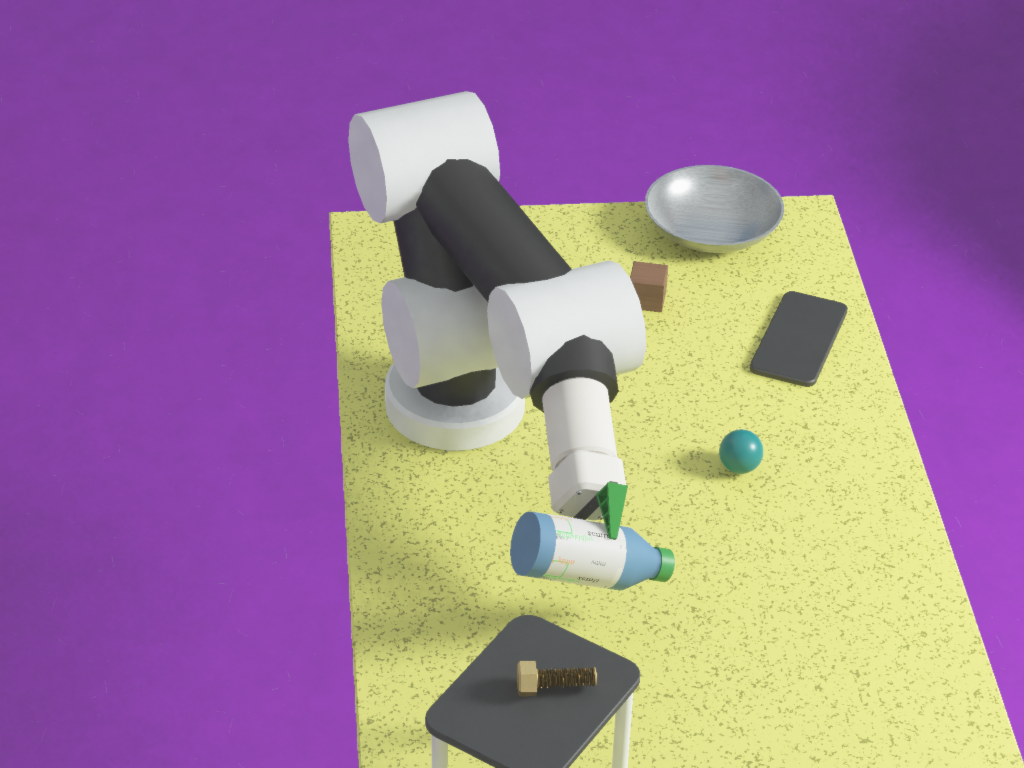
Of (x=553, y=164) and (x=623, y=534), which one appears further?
(x=553, y=164)

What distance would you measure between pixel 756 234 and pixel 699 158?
160.2cm

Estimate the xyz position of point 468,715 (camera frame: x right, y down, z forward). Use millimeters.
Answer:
(-34, 260, 1893)

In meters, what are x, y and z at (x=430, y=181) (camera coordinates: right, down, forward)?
(-0.076, -0.188, 2.245)

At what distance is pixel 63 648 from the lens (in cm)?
325.0

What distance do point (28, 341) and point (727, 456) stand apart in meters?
1.754

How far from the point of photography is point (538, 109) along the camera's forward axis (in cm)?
430.5

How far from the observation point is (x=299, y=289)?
388.0cm

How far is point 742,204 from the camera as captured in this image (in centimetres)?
265.3

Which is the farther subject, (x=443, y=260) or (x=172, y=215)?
(x=172, y=215)

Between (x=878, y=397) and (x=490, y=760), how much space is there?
0.729 m

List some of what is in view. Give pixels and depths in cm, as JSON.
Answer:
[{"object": "ball", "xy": [741, 451], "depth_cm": 229.2}, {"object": "block", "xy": [650, 284], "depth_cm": 249.3}]

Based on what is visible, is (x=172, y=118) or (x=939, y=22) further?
(x=939, y=22)

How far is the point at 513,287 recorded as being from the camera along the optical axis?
218.9cm

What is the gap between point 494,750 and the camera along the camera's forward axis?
186.5 cm

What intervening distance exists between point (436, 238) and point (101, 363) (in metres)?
1.568

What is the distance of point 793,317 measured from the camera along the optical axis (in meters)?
2.499

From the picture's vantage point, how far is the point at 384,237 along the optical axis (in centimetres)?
260.7
